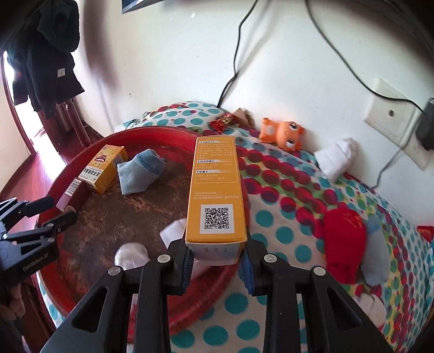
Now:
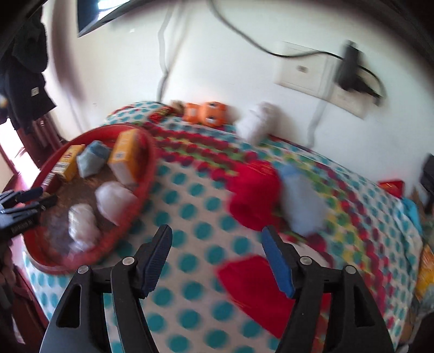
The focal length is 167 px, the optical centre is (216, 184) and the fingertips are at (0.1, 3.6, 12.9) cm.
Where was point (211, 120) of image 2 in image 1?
[289, 144]
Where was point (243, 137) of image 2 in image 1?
[322, 171]
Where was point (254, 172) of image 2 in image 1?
[349, 224]
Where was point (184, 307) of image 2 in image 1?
out of view
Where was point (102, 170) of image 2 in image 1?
[152, 189]
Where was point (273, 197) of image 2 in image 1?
[361, 251]
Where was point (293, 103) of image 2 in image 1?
[373, 144]
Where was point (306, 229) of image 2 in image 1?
[377, 280]
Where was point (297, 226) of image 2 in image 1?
[371, 278]
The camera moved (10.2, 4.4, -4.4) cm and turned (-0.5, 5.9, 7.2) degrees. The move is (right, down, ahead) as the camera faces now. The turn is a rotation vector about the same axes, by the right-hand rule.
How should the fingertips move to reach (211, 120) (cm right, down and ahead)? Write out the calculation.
Same point in image 1: (289, 144)
Lens distortion: too large to triangulate
Depth by eye ≈ 32.6 cm
Right of the camera ≈ -1.1 cm
Down from the camera ≈ -13.0 cm
Offset = (right, down, depth) − fingertips = (-1.1, -13.0, 32.6) − (0.1, 3.6, 12.9) = (-1.2, -16.6, 19.7) cm
Is that point where the fingertips would close? no
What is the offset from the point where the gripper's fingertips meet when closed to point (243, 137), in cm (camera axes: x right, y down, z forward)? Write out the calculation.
Same point in image 1: (322, 171)
Lens distortion: too large to triangulate
Depth by eye ≈ 29.3 cm
Right of the camera ≈ 5.0 cm
Down from the camera ≈ -8.5 cm
Offset = (right, down, depth) − fingertips = (5.0, -8.5, 29.3) − (0.1, 3.6, 12.9) = (4.9, -12.1, 16.4) cm
Is that point where the fingertips would close? no
